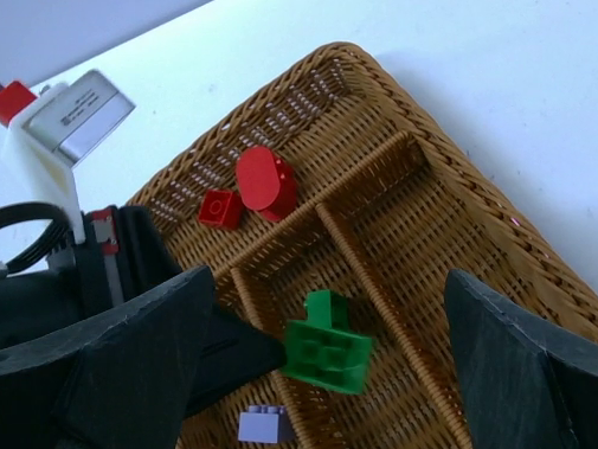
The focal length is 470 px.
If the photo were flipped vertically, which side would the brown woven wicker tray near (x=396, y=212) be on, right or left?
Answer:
right
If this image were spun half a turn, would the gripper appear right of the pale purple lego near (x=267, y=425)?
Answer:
no
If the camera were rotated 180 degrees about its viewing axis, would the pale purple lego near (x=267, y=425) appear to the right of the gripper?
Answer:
yes
